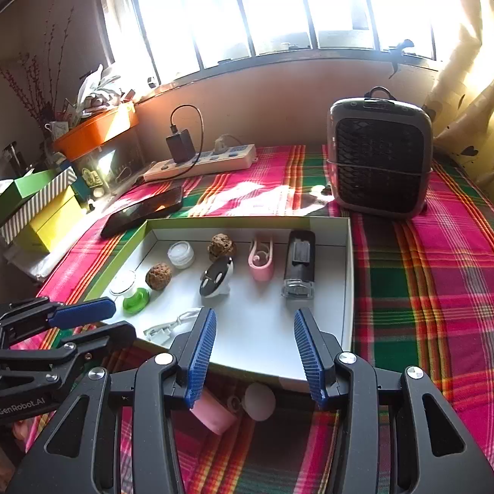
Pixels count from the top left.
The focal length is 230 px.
Prompt: Moving sideways at a steady speed, the woven plaid cloth near column 452, row 297 would exit the picture slowest by heading which way, right or left?
Response: left

Prompt: If the image is split into two equal columns numbered 0 and 1 from the left, which holds the woven plaid cloth near column 452, row 297, column 1 or column 0?
Response: column 1

